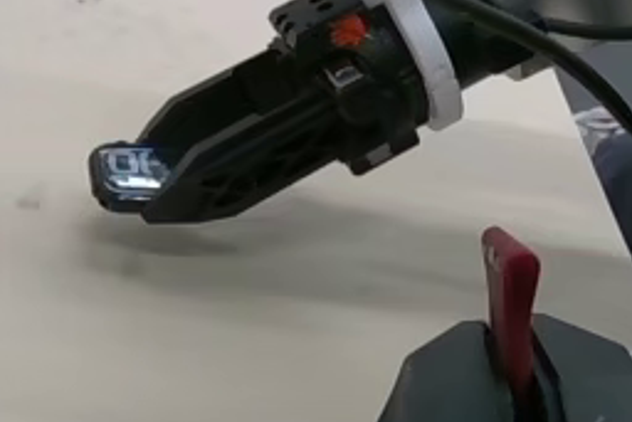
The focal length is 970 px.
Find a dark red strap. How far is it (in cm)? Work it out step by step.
Pixel: (509, 257)
Edge pixels: (509, 236), (523, 389)
Apparent size = √((523 - 509)² + (389 - 236)²) = 154 px
Actual size ≈ 1.3 cm
Distance from the camera = focal length × actual size / apparent size = 970 × 1.3 / 154 = 8.2 cm
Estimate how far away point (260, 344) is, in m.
0.318
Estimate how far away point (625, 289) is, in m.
0.410
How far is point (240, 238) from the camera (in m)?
0.366
